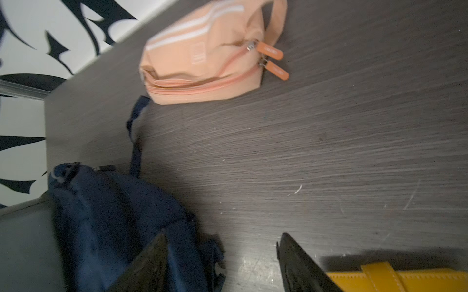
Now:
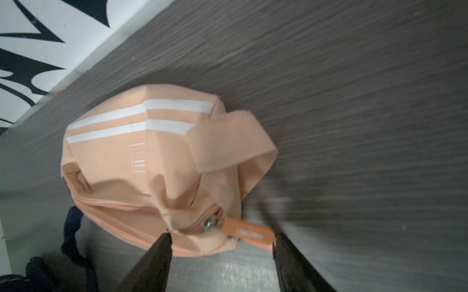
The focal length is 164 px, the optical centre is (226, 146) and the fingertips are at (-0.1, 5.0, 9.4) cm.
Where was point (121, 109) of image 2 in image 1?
[191, 21]
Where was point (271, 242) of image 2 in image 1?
[281, 55]
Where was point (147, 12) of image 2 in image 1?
out of view
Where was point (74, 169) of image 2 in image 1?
[148, 69]
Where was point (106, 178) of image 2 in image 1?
[171, 72]
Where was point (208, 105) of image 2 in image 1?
out of view
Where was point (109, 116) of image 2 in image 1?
[182, 26]
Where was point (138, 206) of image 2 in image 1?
[194, 81]
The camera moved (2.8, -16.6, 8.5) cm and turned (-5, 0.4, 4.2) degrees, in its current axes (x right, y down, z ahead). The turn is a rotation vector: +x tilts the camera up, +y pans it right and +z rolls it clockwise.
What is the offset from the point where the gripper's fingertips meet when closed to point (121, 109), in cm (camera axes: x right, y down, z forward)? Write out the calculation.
Same point in image 1: (191, 21)
Lens distortion: small, but non-square pixels can throw off triangulation
Depth by eye ~ 13.7 cm
Right of the camera ~ -8.7 cm
Down from the camera ~ -2.8 cm
Offset = (right, down, depth) - fingertips = (-8.7, -2.8, 13.7) - (-0.1, 5.0, 9.4) = (-8.6, -7.8, 4.3) cm
Between the fingers? no
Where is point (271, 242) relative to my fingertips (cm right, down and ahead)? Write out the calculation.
Same point in image 1: (281, 55)
Lens distortion: small, but non-square pixels can throw off triangulation
Depth by eye ~ 8.8 cm
Right of the camera ~ 2.4 cm
Down from the camera ~ 4.8 cm
Offset = (right, down, depth) - fingertips = (2.4, 4.8, 8.8) - (-0.1, 5.0, 9.4) = (2.5, -0.2, -0.6) cm
Between the fingers? maybe
